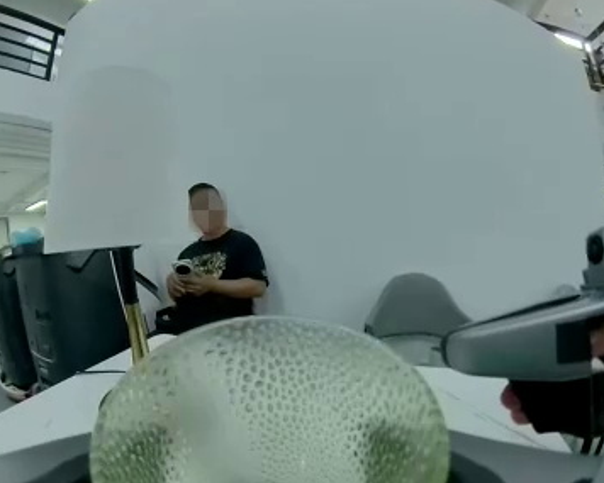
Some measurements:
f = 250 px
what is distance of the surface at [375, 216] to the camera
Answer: 1.18 m
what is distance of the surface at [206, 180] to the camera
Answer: 1.36 m
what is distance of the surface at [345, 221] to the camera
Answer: 1.21 m
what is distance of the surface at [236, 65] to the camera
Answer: 1.32 m
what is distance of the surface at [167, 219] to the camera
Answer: 0.21 m
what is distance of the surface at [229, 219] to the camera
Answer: 1.33 m
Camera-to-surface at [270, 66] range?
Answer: 1.28 m
